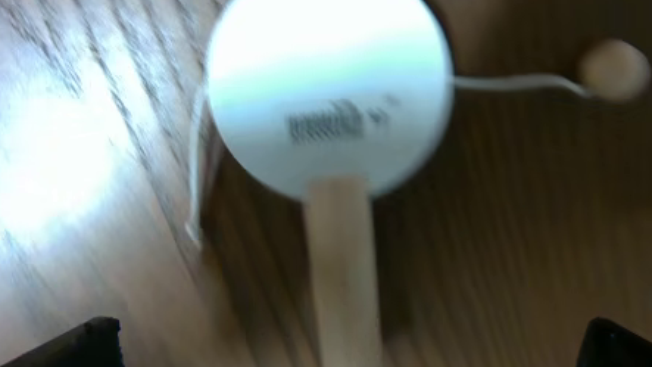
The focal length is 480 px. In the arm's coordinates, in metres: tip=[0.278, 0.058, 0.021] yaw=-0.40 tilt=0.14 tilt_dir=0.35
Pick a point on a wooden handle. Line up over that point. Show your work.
Wooden handle: pixel (337, 214)
Going straight down, the gripper lands at: (331, 291)
Offset right in the image ≈ 0.002 m
Offset up in the image ≈ 0.019 m
Image right, in the arm's axes = (cos(yaw), sin(yaw)) = (cos(-0.40), sin(-0.40)) = (0.921, -0.389)
Image up, in the arm's axes = (-sin(yaw), cos(yaw)) = (0.389, 0.921)
Move = offset right × image right + offset up × image up = 0.002 × (0.921, -0.389) + 0.019 × (0.389, 0.921) = (0.009, 0.017) m
New position = tip + move = (0.278, 0.058) + (0.009, 0.017) = (0.287, 0.075) m
Distance to move = √(0.009² + 0.017²) = 0.019 m
Already lined up (within 0.02 m)? 0.019 < 0.02, so yes
